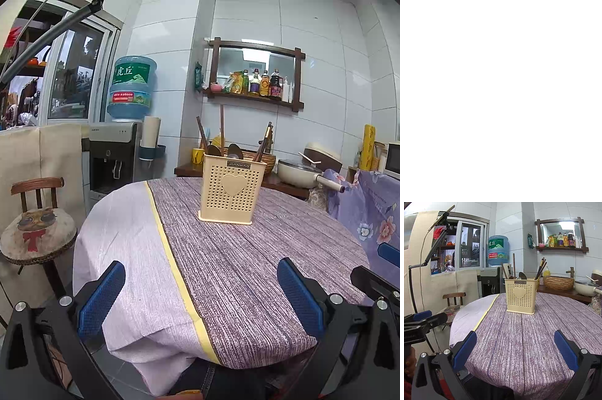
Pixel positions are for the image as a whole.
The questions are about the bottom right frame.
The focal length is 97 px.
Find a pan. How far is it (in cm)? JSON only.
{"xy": [587, 288], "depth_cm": 67.9}
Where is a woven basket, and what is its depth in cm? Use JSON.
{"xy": [558, 283], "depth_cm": 87.2}
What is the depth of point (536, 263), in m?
1.343
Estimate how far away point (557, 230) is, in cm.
99.4
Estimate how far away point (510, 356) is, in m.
0.205
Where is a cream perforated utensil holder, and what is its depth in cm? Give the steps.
Position in the image: (521, 297)
Edges: (521, 279), (521, 313)
Size in pixels = 313 − 279 = 34 px
Physical size ≈ 15.0 cm
Distance from the camera = focal length × physical size / size in pixels = 97 × 15.0 / 34 = 42.8 cm
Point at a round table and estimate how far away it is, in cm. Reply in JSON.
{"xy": [530, 335], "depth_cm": 28.1}
